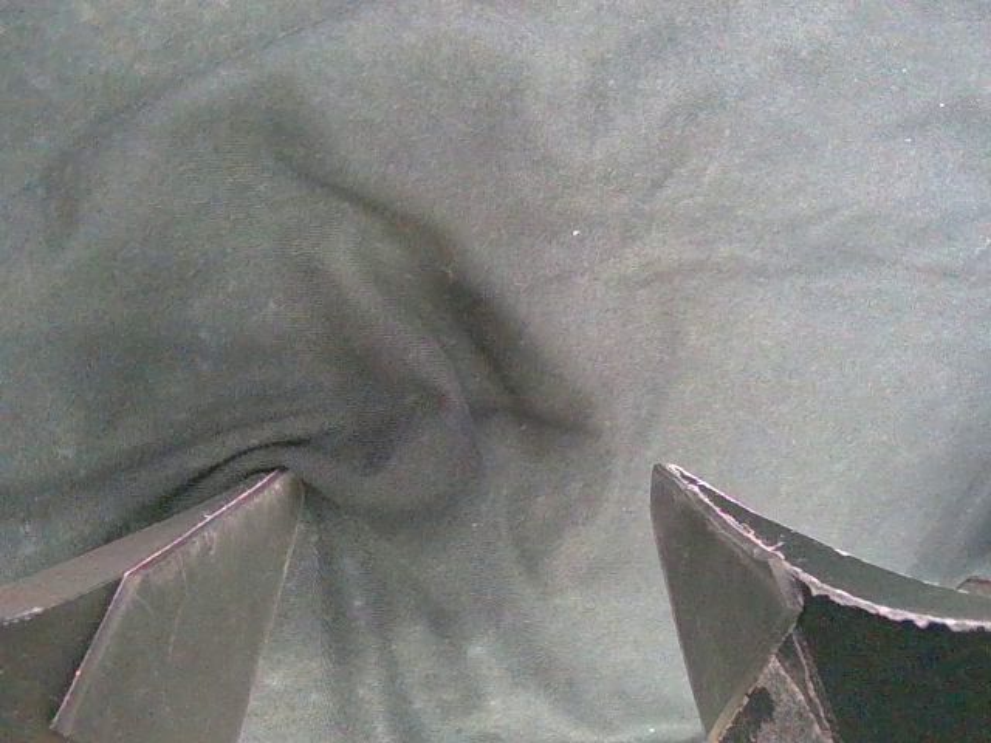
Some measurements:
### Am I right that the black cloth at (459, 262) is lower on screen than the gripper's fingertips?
no

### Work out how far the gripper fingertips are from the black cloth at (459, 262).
52 millimetres

